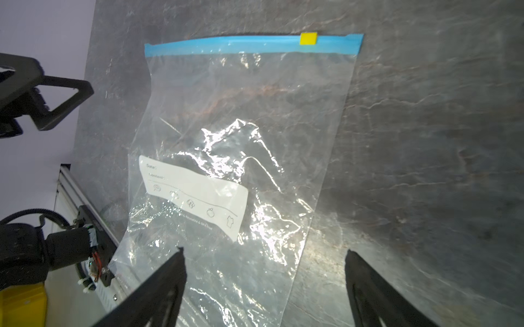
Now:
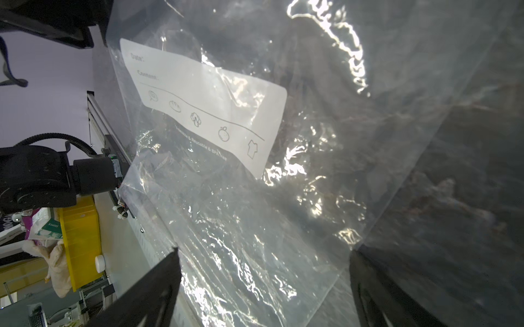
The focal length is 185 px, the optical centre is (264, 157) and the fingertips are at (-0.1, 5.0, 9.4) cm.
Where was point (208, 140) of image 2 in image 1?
[199, 216]
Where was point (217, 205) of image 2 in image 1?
[204, 265]
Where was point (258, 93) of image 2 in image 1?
[232, 189]
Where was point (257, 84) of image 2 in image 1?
[231, 185]
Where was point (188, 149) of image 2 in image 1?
[182, 223]
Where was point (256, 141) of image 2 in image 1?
[232, 216]
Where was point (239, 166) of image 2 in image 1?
[221, 233]
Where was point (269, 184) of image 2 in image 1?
[242, 243]
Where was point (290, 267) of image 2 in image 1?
[259, 303]
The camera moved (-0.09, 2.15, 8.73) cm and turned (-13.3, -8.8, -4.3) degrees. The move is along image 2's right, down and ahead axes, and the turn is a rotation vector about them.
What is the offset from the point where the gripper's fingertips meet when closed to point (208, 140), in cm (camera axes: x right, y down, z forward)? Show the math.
In image 1: (199, 216)
Lens distortion: small, but non-square pixels can throw off triangulation
Depth ≈ 15.6 cm
Right of the camera = (x - centre x) × depth / focal length = (208 - 264) × 15.6 / 185 = -4.7 cm
Down from the camera = (y - centre y) × depth / focal length = (140 - 157) × 15.6 / 185 = -1.4 cm
From the fingertips = (right, down, depth) - fingertips = (-4.7, -1.4, 15.6) - (-0.1, 5.0, 9.4) = (-4.6, -6.4, 6.2) cm
Would closing now pinch that exact spot? no
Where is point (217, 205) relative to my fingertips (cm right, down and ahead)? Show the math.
In image 1: (204, 265)
Lens distortion: small
Without the rotation = (204, 265) rotated by (13.3, 8.8, 4.3) degrees = (233, 208)
Shift in x = 233 - 217 = 16 px
Pixels from centre = 233 - 264 = -31 px
Depth = (focal length × move right - pixels from centre × move ahead) / shift = (185 × (-0.09) - (-31) × 8.73) / 16 = (-16.65 - (-270.63)) / 16 = 253.98 / 16 = 15.9 cm
Right of the camera ≈ -4.1 cm
Down from the camera ≈ 3.9 cm
From the fingertips = (right, down, depth) - fingertips = (-4.1, 3.9, 15.9) - (-0.1, 5.0, 9.4) = (-4.0, -1.1, 6.5) cm
Would closing now pinch that exact spot? no
